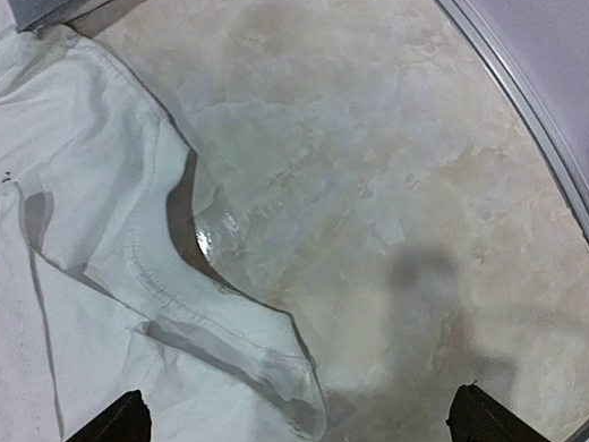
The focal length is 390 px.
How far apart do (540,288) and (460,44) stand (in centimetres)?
16.5

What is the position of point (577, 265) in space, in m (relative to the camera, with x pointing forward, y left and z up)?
(0.203, -0.183, -0.029)

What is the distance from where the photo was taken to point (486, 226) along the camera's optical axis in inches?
8.14

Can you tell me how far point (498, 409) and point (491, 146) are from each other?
18.0cm

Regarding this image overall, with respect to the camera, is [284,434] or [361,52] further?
[361,52]

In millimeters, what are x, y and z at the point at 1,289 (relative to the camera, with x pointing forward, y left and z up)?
(198, 189, -45)

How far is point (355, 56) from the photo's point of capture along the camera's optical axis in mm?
220

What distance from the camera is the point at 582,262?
0.668 ft

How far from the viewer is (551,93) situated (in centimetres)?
23.6

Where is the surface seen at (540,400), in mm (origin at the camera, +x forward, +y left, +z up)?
(192, -156, -114)

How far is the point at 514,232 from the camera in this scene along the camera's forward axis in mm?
206

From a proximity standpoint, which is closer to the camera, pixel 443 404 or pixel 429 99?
pixel 443 404

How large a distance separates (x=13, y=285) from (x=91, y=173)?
90mm

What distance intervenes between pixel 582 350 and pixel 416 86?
0.672 ft

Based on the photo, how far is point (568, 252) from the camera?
0.205 metres

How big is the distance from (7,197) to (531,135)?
0.342m

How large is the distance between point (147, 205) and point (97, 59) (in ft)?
0.336

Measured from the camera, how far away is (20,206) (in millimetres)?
196

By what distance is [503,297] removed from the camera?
201mm

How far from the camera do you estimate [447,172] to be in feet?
0.691
